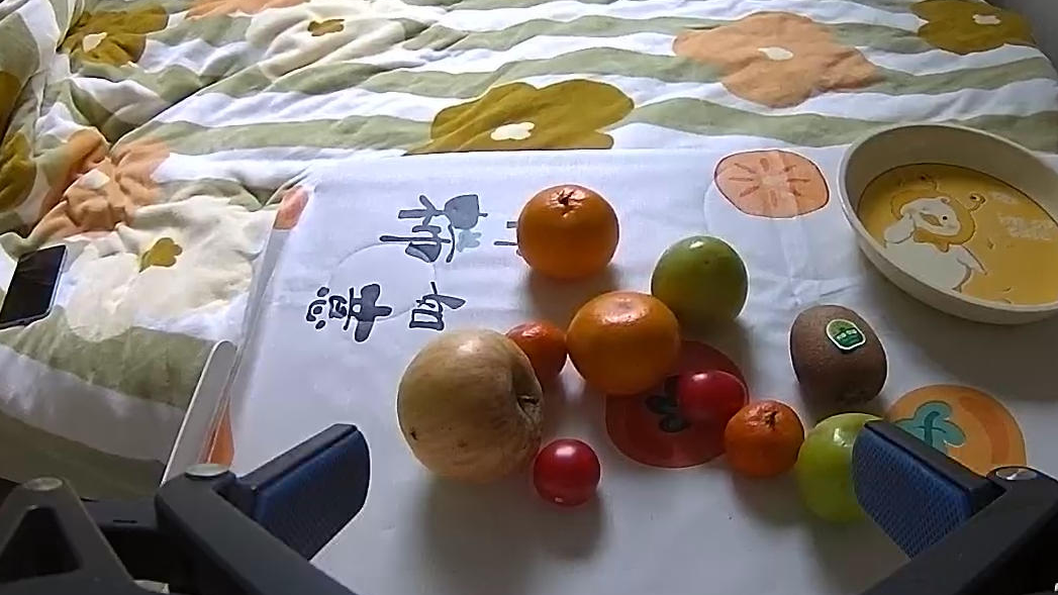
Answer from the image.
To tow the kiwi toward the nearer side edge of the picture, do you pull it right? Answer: Yes
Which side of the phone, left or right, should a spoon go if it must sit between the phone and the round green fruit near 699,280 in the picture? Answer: Right
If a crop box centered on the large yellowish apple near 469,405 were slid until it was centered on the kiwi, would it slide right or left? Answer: Right
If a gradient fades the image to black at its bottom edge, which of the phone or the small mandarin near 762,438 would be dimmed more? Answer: The small mandarin
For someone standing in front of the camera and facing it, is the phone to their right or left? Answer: Right
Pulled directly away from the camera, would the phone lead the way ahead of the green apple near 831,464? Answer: Yes
